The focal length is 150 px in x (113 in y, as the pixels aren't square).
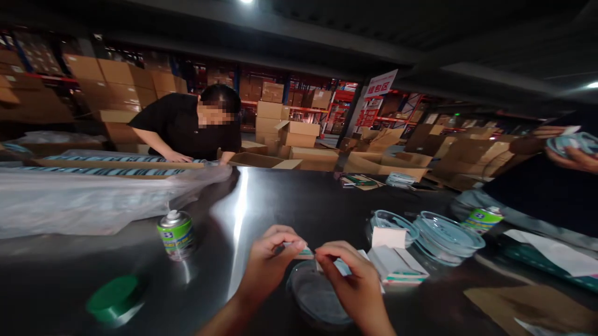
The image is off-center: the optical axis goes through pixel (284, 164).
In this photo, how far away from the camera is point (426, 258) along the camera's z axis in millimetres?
501

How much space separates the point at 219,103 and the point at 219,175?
451 mm

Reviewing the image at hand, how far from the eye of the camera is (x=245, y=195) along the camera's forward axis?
351.3cm

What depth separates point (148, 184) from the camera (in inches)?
19.85

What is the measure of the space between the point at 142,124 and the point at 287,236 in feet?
3.150

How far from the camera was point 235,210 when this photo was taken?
3171 millimetres

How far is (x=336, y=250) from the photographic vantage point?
0.217m

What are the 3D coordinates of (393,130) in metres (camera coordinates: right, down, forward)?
(2.812, -1.172, 3.803)

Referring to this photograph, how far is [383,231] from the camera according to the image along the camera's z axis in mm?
445

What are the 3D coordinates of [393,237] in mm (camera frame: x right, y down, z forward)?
(331, 292, 448)

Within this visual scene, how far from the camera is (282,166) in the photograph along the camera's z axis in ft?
5.867

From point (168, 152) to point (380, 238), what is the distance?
107.3 cm

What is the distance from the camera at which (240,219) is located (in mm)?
3067

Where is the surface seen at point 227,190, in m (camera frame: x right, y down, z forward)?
(-0.318, 0.184, 0.817)

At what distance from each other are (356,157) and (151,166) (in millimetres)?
1880

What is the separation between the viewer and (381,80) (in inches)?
141.06
